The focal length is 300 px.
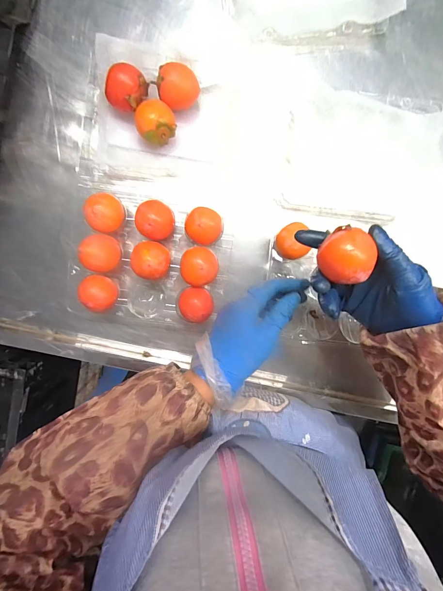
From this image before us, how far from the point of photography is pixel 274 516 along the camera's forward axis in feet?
0.623

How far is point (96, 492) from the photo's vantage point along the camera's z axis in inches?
9.15

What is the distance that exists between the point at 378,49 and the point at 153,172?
31.8 cm

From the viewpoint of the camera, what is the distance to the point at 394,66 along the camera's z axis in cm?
37.9

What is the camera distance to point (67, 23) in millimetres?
361

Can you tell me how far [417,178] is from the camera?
0.397 metres

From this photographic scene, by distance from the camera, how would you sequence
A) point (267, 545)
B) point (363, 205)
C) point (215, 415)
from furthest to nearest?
point (363, 205) > point (215, 415) > point (267, 545)

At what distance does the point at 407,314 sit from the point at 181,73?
342 millimetres

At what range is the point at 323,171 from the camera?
39.8 cm

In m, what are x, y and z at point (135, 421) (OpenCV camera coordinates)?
(-0.072, 0.106, 0.254)

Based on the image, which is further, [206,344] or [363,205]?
[363,205]

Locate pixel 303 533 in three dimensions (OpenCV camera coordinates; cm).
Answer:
(4.9, 14.2, 18.1)

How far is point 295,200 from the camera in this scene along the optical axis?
406 millimetres

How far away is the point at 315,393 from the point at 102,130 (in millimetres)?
442

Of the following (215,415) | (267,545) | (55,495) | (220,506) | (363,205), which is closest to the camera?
(267,545)

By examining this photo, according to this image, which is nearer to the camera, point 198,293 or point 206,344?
point 206,344

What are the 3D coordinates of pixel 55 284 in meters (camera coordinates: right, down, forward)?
(-0.225, -0.015, 0.412)

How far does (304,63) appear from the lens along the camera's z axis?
1.253 feet

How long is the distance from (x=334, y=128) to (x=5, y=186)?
42.3 centimetres

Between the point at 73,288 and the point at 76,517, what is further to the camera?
the point at 73,288

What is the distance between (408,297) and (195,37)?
0.385m

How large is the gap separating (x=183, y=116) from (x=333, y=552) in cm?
43.1

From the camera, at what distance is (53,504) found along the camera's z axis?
228 millimetres
